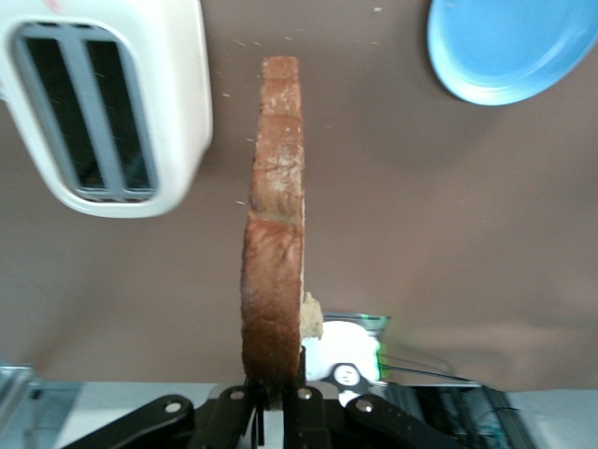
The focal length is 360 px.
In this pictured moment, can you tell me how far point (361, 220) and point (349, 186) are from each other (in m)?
0.07

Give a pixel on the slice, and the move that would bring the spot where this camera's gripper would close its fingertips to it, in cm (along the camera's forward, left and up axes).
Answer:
(277, 224), offset (-5.7, -0.3, 6.3)

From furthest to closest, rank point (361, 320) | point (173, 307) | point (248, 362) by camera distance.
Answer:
point (361, 320), point (173, 307), point (248, 362)

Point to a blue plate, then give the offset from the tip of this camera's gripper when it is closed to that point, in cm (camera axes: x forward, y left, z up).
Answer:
(514, 47), offset (25.5, -25.9, 27.4)

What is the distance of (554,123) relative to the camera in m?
0.49

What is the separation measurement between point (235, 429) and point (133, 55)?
0.27 m

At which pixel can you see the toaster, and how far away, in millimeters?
(112,103), 287 millimeters

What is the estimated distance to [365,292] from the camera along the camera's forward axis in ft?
2.21

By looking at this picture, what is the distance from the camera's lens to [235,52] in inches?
16.34

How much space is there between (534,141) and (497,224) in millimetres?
146

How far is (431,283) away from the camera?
2.204 feet

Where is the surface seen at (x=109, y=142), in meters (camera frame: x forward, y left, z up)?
(0.306, 0.163, 0.073)

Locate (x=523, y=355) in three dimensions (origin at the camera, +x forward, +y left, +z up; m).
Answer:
(0.841, -0.520, -0.298)

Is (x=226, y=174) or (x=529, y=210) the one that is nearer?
(x=226, y=174)

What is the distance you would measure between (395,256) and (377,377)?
238mm

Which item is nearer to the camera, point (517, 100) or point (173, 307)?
point (517, 100)

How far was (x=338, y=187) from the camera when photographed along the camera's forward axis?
53.4 centimetres

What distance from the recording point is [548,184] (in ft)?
1.81

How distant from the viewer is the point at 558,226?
0.60m

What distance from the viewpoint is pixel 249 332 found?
0.10m
